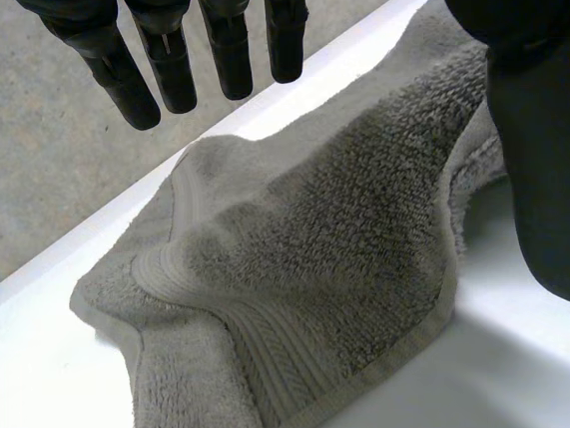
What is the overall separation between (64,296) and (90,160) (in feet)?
0.98

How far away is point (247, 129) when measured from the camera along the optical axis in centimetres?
60.4

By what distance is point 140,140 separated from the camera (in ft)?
2.26

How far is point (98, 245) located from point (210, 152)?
0.776 ft

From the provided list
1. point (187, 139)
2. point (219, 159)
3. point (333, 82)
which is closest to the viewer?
point (219, 159)

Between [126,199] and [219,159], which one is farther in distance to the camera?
[126,199]

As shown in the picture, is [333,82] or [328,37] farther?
[328,37]

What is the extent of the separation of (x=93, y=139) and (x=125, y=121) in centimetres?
5.9

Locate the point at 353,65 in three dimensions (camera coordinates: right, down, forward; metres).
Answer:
(0.104, -0.224, 0.594)

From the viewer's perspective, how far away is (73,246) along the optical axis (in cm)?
58.5

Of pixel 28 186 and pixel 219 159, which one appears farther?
pixel 28 186

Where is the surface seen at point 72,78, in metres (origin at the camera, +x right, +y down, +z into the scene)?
(-0.333, -0.212, 0.626)

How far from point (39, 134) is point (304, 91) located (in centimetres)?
42.2

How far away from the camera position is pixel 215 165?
1.294 feet

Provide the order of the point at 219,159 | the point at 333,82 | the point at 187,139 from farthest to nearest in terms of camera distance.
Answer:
the point at 187,139 > the point at 333,82 > the point at 219,159

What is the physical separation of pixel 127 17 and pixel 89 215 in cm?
33.0

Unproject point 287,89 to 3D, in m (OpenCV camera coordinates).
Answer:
(0.005, -0.208, 0.662)

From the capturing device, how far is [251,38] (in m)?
0.72

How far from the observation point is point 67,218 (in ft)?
2.20

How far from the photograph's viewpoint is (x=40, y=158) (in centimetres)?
63.4

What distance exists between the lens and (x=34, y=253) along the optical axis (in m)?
0.66

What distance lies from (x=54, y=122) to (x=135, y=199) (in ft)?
0.59

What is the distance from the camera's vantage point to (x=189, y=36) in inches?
26.84
